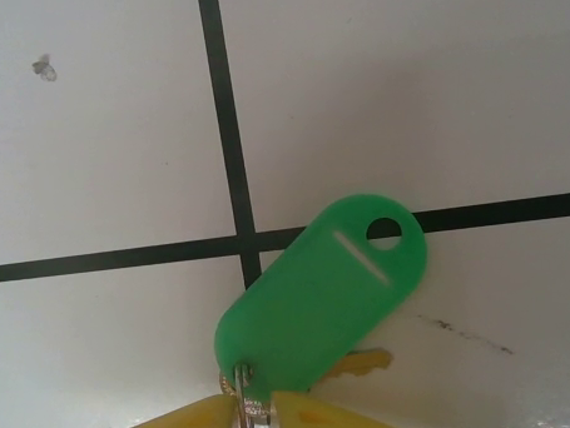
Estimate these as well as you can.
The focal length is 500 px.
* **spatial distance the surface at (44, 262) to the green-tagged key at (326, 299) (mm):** 64
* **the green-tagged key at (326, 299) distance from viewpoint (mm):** 95
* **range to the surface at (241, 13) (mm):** 94
